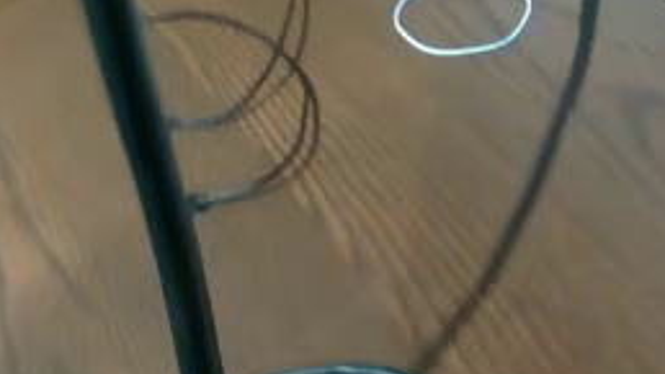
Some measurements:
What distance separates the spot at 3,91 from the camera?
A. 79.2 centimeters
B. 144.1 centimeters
A

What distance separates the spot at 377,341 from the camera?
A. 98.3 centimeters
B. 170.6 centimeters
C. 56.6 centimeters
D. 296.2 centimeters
C

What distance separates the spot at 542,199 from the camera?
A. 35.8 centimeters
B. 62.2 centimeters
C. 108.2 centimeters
B

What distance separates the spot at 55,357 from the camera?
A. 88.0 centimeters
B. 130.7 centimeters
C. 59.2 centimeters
C

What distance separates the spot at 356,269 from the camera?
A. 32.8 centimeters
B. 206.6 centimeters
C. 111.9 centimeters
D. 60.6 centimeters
D

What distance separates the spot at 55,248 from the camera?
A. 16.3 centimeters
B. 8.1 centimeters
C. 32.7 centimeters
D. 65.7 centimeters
D

